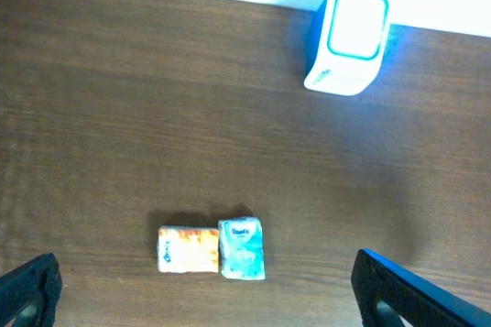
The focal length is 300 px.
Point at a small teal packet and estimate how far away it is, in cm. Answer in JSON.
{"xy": [241, 231], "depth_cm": 37.0}
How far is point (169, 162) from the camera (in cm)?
41.2
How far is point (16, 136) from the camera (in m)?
0.40
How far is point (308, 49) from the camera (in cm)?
46.4
